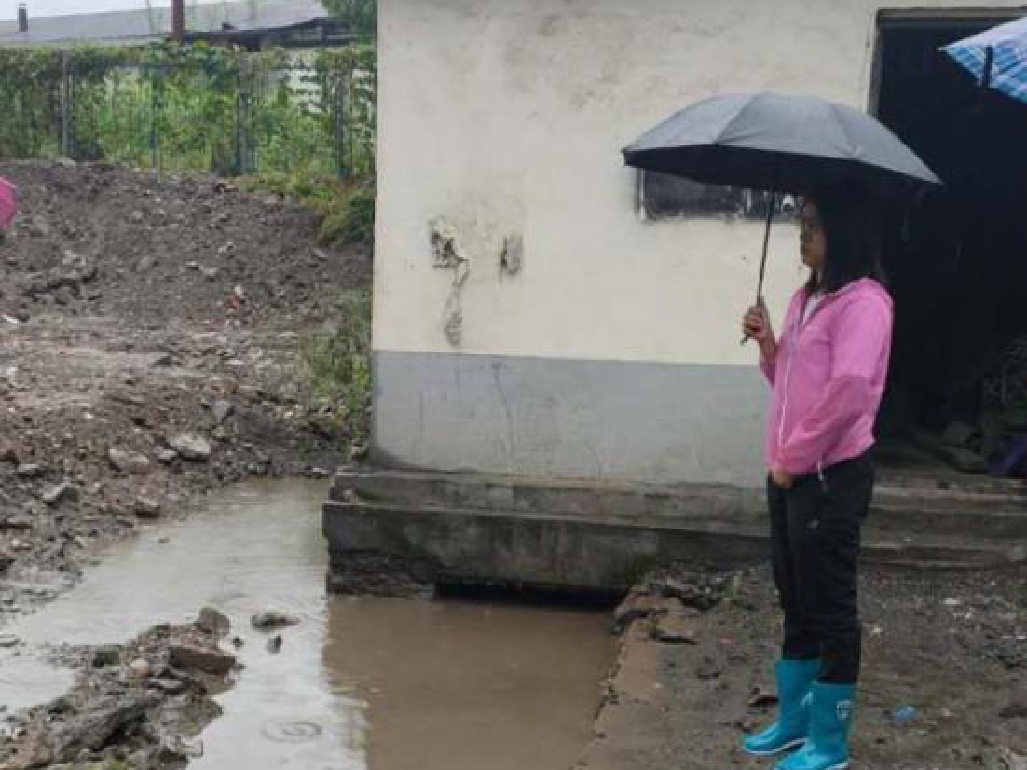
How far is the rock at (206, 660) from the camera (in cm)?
630.9
